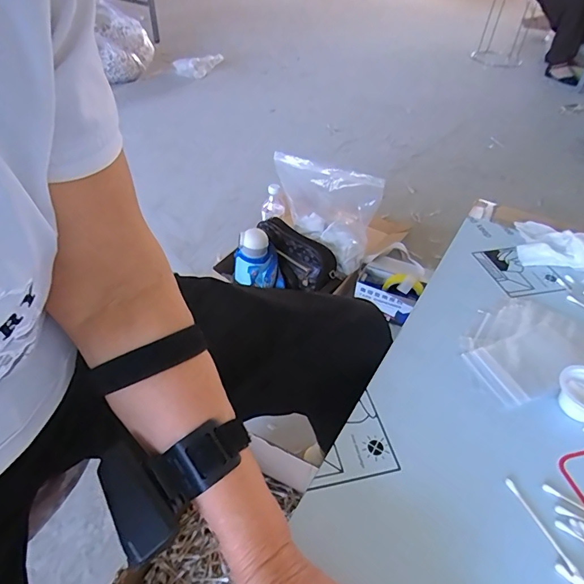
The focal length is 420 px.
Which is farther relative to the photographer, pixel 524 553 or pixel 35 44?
pixel 524 553

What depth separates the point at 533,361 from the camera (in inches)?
17.44

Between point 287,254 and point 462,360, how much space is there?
0.70 m

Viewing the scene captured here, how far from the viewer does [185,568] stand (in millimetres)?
615

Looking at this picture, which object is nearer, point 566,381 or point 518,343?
point 566,381

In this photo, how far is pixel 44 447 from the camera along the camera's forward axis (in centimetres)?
34.0

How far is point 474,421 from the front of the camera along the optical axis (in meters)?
0.40

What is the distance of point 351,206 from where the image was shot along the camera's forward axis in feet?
3.43

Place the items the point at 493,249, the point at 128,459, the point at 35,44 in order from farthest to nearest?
the point at 493,249, the point at 128,459, the point at 35,44

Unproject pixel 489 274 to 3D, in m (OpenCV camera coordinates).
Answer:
(0.263, -0.024, 0.560)

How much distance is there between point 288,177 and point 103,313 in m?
0.89

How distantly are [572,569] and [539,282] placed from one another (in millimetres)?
343

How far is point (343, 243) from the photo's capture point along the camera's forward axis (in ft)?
3.57

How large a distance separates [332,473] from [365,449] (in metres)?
0.04

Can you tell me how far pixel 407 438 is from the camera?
1.263 feet

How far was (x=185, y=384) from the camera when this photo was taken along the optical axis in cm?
28.6

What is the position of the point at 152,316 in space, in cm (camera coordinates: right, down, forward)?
(-9.3, 1.6, 28.2)

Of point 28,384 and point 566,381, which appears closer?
point 28,384

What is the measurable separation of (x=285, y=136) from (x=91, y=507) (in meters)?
1.86

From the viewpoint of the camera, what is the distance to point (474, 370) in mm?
440

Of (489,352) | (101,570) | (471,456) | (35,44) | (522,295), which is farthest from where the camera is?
(101,570)

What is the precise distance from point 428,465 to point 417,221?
1.20m

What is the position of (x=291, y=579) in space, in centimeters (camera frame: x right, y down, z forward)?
(0.0, 17.4, 25.5)
